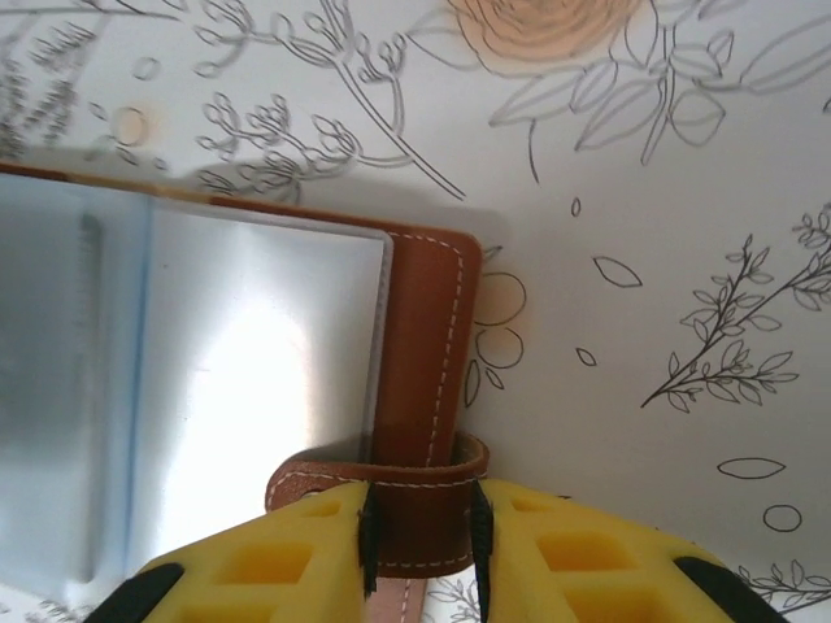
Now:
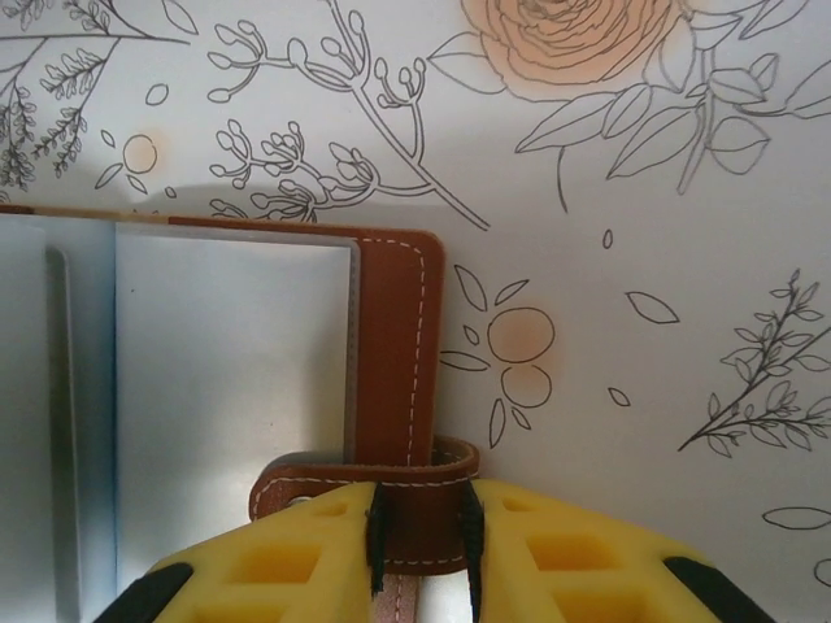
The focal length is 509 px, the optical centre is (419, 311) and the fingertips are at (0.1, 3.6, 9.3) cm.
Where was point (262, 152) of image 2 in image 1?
[249, 125]
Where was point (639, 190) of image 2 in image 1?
[605, 161]
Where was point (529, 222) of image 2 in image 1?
[502, 192]
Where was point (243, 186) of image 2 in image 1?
[230, 158]
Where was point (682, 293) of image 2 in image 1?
[644, 258]
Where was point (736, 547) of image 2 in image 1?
[694, 497]
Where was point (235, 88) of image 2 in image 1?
[222, 63]
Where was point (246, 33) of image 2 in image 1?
[232, 9]
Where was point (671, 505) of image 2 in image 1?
[634, 459]
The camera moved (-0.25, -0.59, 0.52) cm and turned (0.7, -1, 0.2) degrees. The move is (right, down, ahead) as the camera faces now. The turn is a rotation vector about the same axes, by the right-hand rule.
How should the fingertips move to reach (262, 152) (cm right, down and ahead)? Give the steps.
In image 1: (249, 125)
Lens distortion: small
Without the rotation = (249, 125) rotated by (-0.7, 1, -0.2) degrees = (259, 134)
Shift in y = 134 − 152 = -18 px
Pixels from centre = 134 − 311 = -177 px
Depth = (focal length × move down − pixels from centre × move ahead) ÷ shift = (509 × (-0.59) − (-177) × 0.52) ÷ (-18) = (-300.31 − (-92.04)) ÷ (-18) = -208.27 ÷ (-18) = 11.6 cm
Right of the camera = (x − centre x) × depth ÷ focal length = (262 − 419) × 11.6 ÷ 509 = -3.6 cm
Down from the camera = (y − centre y) × depth ÷ focal length = (152 − 311) × 11.6 ÷ 509 = -3.6 cm
From the fingertips = (right, down, depth) − fingertips = (-3.6, -3.6, 11.6) − (0.1, 3.6, 9.3) = (-3.7, -7.2, 2.3) cm
Is that point where the fingertips would close? no
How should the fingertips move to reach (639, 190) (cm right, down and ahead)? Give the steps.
In image 1: (605, 161)
Lens distortion: small
Without the rotation = (605, 161) rotated by (-0.7, 1, -0.2) degrees = (614, 166)
Shift in x = 614 − 639 = -25 px
Pixels from centre = 614 − 419 = 195 px
Depth = (focal length × move right − pixels from centre × move ahead) ÷ shift = (509 × (-0.25) − 195 × 0.52) ÷ (-25) = (-127.25 − 101.4) ÷ (-25) = -228.65 ÷ (-25) = 9.1 cm
Right of the camera = (x − centre x) × depth ÷ focal length = (639 − 419) × 9.1 ÷ 509 = 3.9 cm
Down from the camera = (y − centre y) × depth ÷ focal length = (190 − 311) × 9.1 ÷ 509 = -2.2 cm
From the fingertips = (right, down, depth) − fingertips = (3.9, -2.2, 9.1) − (0.1, 3.6, 9.3) = (3.8, -5.8, -0.2) cm
Is that point where the fingertips would close? no
